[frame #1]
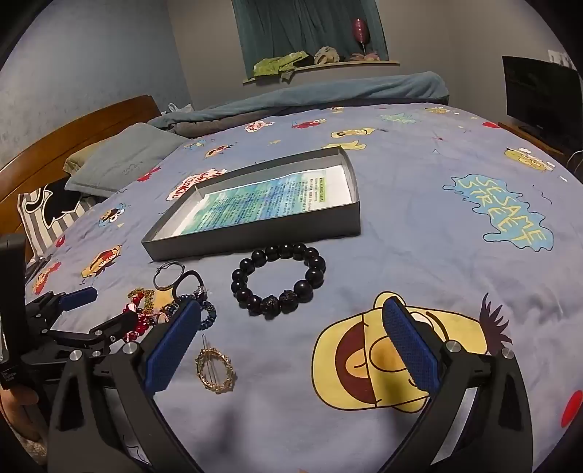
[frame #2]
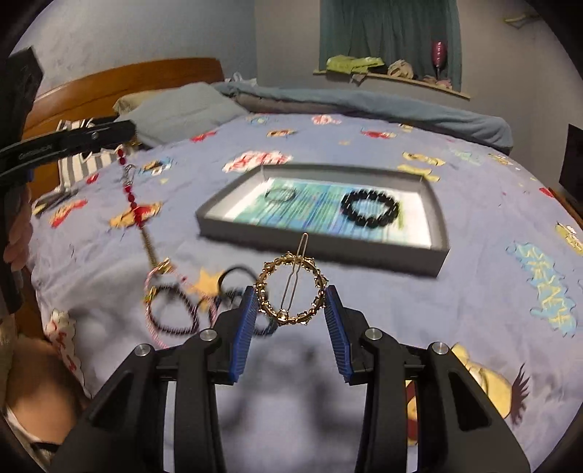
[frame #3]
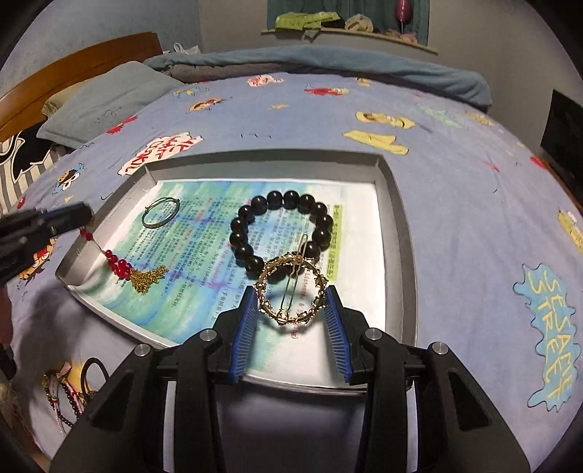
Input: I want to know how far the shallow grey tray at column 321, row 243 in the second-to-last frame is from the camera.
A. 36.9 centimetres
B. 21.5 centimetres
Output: B
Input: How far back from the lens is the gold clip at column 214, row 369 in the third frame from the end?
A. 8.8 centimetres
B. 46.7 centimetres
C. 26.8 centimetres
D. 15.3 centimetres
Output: D
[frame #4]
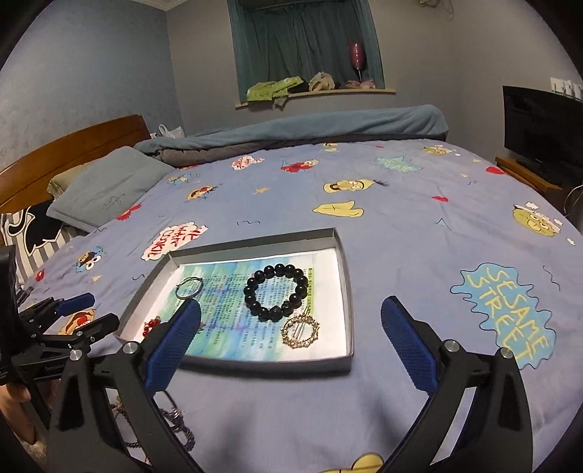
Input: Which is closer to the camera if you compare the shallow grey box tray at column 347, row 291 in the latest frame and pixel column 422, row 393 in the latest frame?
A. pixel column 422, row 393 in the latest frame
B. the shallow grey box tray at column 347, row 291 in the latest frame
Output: A
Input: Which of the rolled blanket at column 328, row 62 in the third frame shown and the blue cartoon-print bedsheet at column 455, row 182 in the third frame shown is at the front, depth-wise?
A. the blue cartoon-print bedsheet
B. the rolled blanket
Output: A
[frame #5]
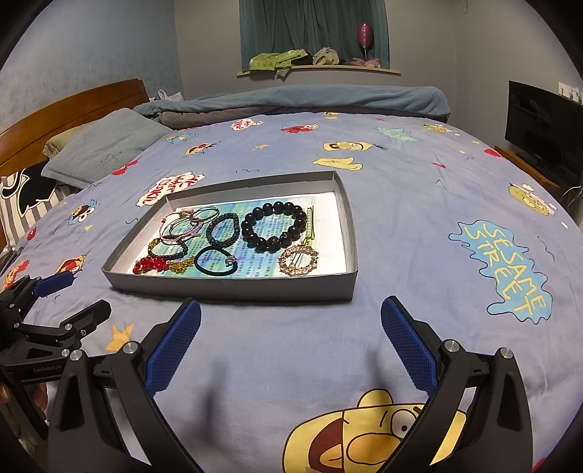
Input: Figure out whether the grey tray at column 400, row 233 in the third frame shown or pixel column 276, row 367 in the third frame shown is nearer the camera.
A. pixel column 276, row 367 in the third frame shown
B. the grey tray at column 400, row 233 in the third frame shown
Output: A
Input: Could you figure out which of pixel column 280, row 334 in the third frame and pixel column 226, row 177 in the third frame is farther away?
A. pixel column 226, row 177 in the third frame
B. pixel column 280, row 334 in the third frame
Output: A
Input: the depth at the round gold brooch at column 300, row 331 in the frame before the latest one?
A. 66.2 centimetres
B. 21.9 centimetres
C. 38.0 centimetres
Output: B
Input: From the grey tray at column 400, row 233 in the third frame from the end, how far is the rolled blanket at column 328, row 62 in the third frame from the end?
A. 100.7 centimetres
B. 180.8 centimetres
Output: A
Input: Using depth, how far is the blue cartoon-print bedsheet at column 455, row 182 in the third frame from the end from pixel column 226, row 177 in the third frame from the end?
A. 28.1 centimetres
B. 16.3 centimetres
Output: A
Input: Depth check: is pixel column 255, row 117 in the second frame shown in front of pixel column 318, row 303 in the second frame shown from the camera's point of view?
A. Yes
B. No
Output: B
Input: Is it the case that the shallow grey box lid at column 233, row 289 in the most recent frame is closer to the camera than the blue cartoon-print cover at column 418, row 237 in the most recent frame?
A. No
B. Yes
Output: B
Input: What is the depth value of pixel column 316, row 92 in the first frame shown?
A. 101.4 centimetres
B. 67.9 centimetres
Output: A
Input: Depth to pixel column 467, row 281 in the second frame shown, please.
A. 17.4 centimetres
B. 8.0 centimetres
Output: A
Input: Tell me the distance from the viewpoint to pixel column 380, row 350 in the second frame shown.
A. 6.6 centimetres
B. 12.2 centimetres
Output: A
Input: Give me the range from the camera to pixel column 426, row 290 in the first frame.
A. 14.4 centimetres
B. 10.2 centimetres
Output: A
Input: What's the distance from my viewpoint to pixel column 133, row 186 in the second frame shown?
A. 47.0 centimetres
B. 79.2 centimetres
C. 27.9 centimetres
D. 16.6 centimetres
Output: A
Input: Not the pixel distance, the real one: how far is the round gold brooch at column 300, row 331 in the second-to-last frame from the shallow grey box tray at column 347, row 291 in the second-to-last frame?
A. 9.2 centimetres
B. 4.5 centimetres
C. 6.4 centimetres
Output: C
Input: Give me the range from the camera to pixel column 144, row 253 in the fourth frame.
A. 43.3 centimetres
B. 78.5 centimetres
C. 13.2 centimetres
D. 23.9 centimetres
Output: A
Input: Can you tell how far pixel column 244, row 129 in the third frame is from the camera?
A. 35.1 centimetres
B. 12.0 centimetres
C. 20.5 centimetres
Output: A
